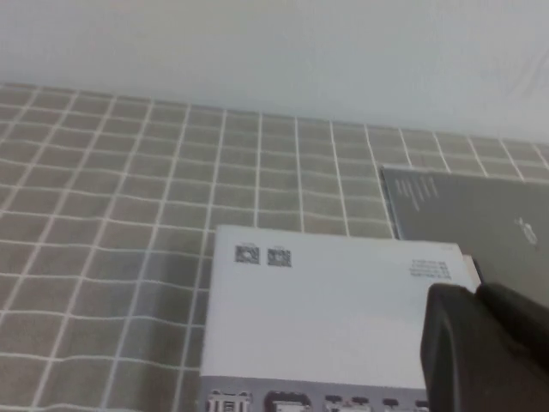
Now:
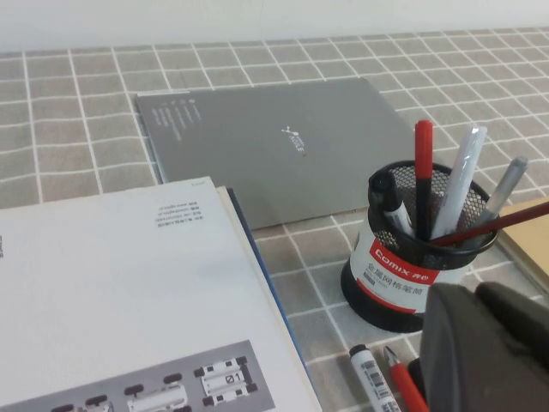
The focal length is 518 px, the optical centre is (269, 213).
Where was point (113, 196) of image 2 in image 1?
[373, 241]
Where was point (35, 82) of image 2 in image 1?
[303, 142]
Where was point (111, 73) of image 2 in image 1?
[362, 145]
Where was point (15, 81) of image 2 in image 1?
[287, 138]
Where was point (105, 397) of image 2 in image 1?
[367, 400]
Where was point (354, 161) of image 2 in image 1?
out of view
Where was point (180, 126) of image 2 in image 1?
[418, 199]
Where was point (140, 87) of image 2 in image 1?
[386, 160]
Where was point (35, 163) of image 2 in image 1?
[300, 203]
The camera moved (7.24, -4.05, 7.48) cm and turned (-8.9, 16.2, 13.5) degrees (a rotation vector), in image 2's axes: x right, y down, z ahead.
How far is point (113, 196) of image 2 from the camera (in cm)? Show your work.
Same point in image 1: (373, 241)
Lens distortion: small
With the camera's turn undone = (373, 241) rotated by (8.9, -16.2, -13.5) degrees = (220, 153)
Disparity in x = 220 − 113 = 107 px
Pixels from centre = 220 − 269 = -49 px
Depth = (focal length × move right − pixels from centre × move ahead) ÷ disparity = (518 × 7.24 − (-49) × 7.48) ÷ 107 = (3750.32 − (-366.52)) ÷ 107 = 4116.84 ÷ 107 = 38.5 cm
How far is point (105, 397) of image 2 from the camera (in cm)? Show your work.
Same point in image 1: (367, 400)
Lens distortion: small
With the camera's turn undone = (367, 400) rotated by (8.9, -16.2, -13.5) degrees = (249, 301)
Disparity in x = 249 − 105 = 144 px
Pixels from centre = 249 − 269 = -20 px
Depth = (focal length × move right − pixels from centre × move ahead) ÷ disparity = (518 × 7.24 − (-20) × 7.48) ÷ 144 = (3750.32 − (-149.6)) ÷ 144 = 3899.92 ÷ 144 = 27.1 cm
